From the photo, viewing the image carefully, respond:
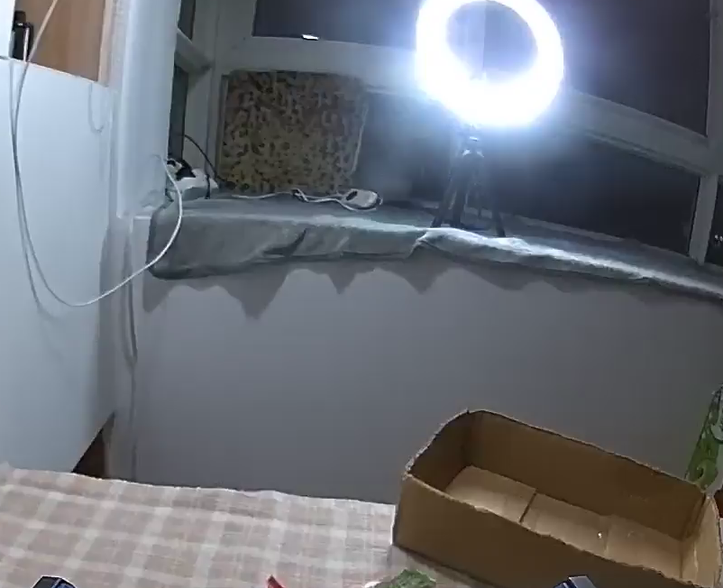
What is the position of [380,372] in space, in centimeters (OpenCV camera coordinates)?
(3.0, 12.2, 86.1)

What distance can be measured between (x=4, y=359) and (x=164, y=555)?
0.926ft

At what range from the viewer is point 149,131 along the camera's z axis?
895mm

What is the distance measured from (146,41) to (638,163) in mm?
1448

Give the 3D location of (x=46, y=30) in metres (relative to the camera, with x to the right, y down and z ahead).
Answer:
(-0.451, -0.431, 0.680)

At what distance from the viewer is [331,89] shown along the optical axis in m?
1.419

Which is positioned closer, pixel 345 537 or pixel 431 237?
pixel 345 537

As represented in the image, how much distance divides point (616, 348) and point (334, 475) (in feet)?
1.749

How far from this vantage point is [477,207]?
40.22 inches

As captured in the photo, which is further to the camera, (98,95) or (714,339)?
(714,339)

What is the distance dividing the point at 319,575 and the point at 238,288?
531 mm

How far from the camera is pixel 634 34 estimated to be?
1516 millimetres

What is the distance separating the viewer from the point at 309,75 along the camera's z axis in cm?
140.9

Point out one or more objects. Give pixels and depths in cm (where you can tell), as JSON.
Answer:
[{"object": "checked tablecloth", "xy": [146, 543], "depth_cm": 36.2}, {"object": "empty cardboard box", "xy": [561, 534]}]

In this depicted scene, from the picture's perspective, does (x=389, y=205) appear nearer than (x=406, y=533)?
No

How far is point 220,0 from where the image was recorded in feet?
4.464

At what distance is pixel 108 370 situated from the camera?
0.802 metres

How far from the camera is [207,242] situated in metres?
0.796
